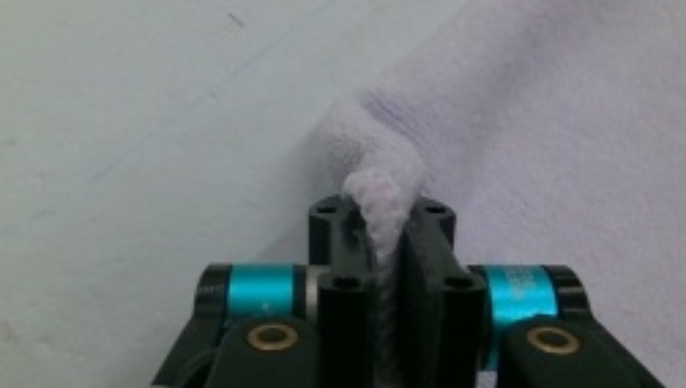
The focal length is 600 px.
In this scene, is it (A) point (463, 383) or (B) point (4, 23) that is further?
(B) point (4, 23)

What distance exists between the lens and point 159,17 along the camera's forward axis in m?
0.143

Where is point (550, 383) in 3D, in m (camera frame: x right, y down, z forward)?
(0.022, 0.020, 0.064)

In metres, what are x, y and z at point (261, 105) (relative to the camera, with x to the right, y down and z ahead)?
(-0.019, -0.020, 0.133)

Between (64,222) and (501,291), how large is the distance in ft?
0.272

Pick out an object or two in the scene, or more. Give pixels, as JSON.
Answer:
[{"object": "turquoise band", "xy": [266, 291]}]

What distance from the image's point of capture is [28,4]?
0.140m

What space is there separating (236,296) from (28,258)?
53 millimetres

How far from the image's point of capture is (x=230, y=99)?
0.133 metres

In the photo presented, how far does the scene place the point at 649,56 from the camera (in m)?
0.154

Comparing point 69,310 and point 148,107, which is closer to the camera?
point 69,310

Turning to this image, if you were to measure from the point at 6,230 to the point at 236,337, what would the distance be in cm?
6.8

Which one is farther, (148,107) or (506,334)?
(148,107)

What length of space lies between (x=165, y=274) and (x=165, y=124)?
0.035 metres

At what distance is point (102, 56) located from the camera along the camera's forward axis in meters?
0.135

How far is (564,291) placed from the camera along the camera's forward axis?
8.1 centimetres

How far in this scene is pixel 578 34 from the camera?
0.155 m

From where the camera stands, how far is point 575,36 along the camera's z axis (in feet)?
0.506
